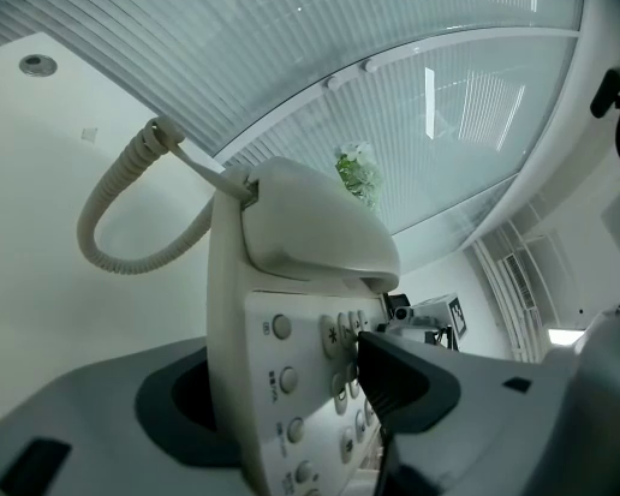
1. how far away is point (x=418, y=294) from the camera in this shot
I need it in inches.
110.4 in
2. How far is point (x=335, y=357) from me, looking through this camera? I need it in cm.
7.9 cm
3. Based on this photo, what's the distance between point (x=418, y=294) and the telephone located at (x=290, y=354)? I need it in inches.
134.2 in
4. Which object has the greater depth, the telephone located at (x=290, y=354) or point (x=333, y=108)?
point (x=333, y=108)
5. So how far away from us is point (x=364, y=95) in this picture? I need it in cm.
36.1 cm
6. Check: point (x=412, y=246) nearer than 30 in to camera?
no
